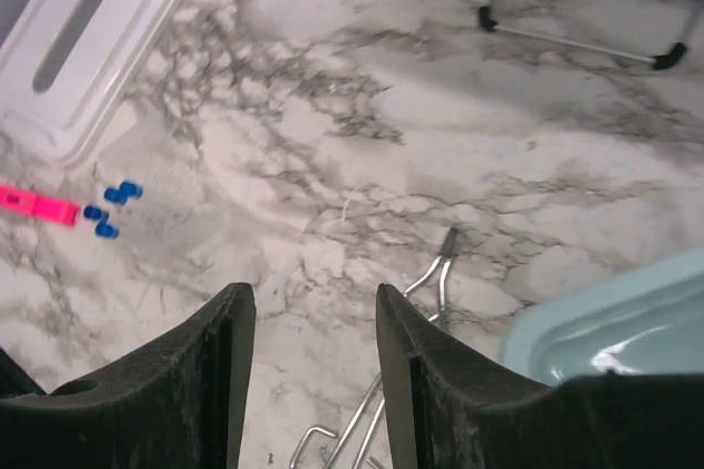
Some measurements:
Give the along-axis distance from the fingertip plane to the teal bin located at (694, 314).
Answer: 8.0 centimeters.
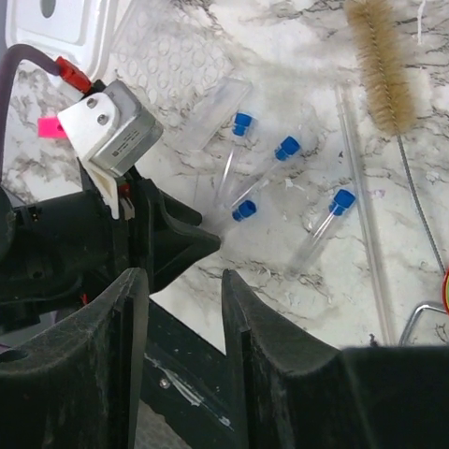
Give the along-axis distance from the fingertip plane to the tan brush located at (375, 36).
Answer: 16.9 centimeters.
